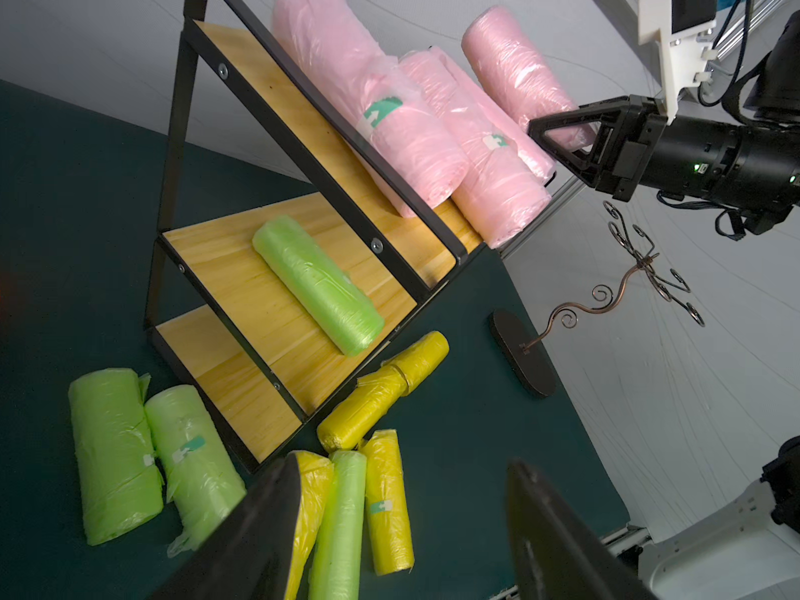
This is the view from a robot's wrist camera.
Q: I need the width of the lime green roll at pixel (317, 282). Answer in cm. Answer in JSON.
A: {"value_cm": 4.7}
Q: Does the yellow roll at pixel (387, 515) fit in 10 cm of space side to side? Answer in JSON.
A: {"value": true}
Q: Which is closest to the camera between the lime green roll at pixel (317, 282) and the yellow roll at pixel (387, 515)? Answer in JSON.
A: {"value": "lime green roll"}
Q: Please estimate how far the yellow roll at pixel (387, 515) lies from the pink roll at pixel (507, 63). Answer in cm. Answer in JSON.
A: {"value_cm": 45.5}
